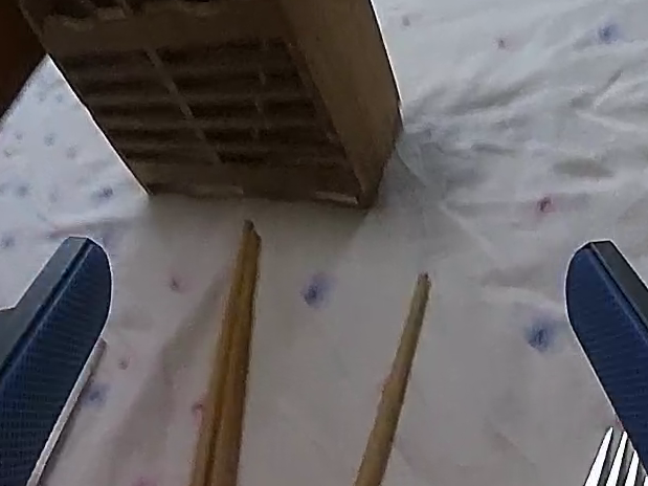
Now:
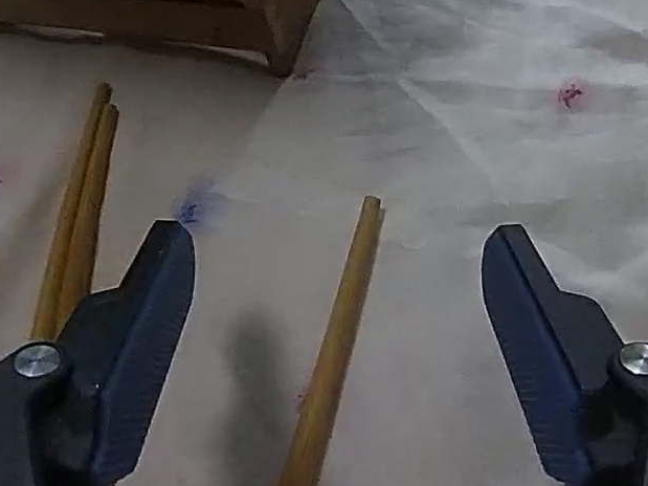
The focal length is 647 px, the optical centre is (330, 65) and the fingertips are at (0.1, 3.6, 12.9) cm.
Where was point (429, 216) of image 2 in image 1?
[458, 282]
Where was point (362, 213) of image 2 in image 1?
[417, 284]
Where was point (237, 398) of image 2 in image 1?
[342, 391]
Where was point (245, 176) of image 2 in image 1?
[346, 270]
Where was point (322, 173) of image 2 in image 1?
[392, 264]
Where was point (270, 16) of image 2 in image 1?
[357, 173]
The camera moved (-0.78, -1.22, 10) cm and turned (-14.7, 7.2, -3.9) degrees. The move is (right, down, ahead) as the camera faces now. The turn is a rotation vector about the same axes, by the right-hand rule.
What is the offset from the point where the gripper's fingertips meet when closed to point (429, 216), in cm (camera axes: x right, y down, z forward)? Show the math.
Same point in image 1: (458, 282)
Lens distortion: too large to triangulate
Estimated depth ≈ 13.6 cm
Right of the camera = (x - centre x) × depth / focal length = (429 - 330) × 13.6 / 647 = 2.1 cm
Down from the camera = (y - centre y) × depth / focal length = (216 - 65) × 13.6 / 647 = 3.2 cm
From the fingertips = (right, down, depth) - fingertips = (2.1, 3.2, 13.6) - (0.1, 3.6, 12.9) = (2.0, -0.4, 0.7) cm
Would closing now pinch that exact spot? maybe
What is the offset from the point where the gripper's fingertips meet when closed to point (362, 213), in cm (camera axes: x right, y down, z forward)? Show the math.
Same point in image 1: (417, 284)
Lens distortion: too large to triangulate
Estimated depth ≈ 14.0 cm
Right of the camera = (x - centre x) × depth / focal length = (362 - 330) × 14.0 / 647 = 0.7 cm
Down from the camera = (y - centre y) × depth / focal length = (213 - 65) × 14.0 / 647 = 3.2 cm
From the fingertips = (right, down, depth) - fingertips = (0.7, 3.2, 14.0) - (0.1, 3.6, 12.9) = (0.6, -0.4, 1.1) cm
Would closing now pinch that exact spot? maybe
